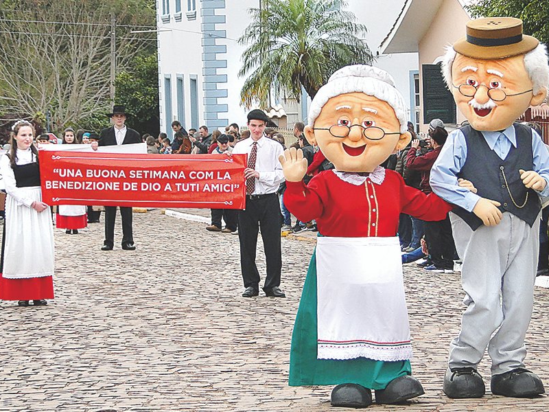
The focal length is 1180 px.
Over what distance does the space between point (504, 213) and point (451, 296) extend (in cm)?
557

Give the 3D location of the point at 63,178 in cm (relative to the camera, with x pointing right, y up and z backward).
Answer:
(-253, 32, -1419)

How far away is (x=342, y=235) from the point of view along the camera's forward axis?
23.6 feet

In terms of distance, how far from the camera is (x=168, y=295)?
13145 mm

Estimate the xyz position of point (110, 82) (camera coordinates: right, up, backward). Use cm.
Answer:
(-686, 520, -4959)

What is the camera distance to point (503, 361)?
7223 mm

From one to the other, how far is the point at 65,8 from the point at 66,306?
130 ft

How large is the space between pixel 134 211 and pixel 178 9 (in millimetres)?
18311

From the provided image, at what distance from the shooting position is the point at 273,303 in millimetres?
12290

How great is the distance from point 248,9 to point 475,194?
3439 cm

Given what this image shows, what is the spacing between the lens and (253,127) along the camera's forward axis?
12.6 meters

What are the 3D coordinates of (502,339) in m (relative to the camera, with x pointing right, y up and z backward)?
(1.41, -0.83, -7.23)

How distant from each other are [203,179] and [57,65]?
37.2 m

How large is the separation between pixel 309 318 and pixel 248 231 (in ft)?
17.9

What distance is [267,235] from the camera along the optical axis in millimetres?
12660

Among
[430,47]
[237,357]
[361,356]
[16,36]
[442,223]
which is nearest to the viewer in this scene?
[361,356]

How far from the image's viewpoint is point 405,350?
715 centimetres

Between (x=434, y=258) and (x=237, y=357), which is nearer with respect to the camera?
(x=237, y=357)

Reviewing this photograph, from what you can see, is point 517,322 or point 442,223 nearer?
point 517,322

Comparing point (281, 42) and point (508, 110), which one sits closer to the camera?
point (508, 110)

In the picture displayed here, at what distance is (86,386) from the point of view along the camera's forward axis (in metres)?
8.19

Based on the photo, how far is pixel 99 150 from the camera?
17858mm

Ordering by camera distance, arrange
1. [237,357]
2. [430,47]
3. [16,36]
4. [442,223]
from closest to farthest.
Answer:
[237,357] < [442,223] < [430,47] < [16,36]
